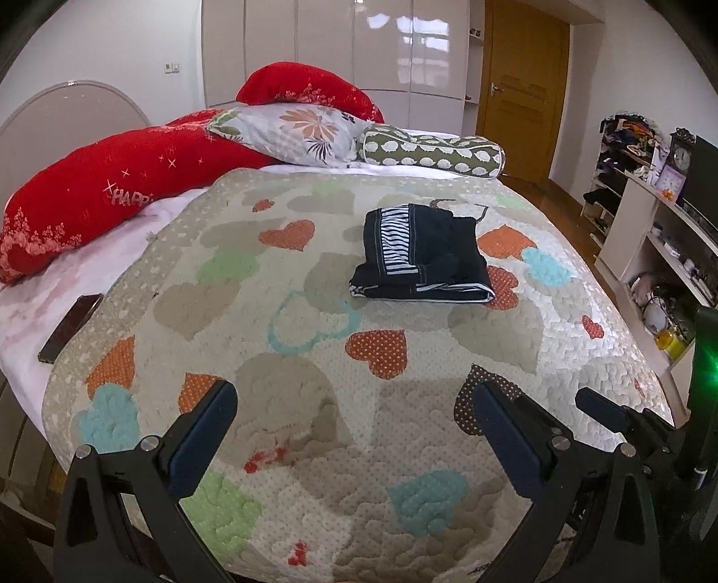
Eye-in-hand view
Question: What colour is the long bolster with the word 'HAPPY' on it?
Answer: The bolster is red.

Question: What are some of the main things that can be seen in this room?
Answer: There is a bed with a heart-patterned cover, pillows, a folded garment, a phone, a door and cluttered shelves.

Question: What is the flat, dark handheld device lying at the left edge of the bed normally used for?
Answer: Making calls and sending messages

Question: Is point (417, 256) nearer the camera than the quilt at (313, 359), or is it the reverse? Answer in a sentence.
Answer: The quilt at (313, 359) is nearer.

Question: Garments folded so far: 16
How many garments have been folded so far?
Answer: 16 garments

